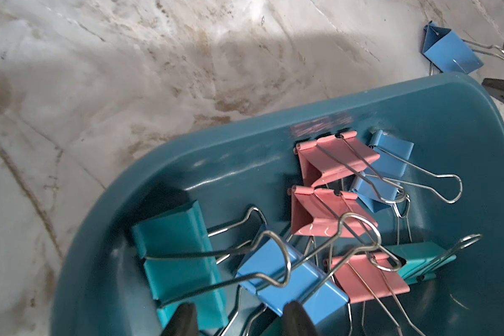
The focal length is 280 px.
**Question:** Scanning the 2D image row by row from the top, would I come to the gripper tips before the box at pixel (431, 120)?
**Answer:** no

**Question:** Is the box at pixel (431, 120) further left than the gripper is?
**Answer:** no

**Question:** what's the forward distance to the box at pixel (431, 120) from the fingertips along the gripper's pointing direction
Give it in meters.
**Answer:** 0.112 meters

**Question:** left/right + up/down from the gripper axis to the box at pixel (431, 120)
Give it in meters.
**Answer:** 0.124 meters to the right and 0.023 meters up

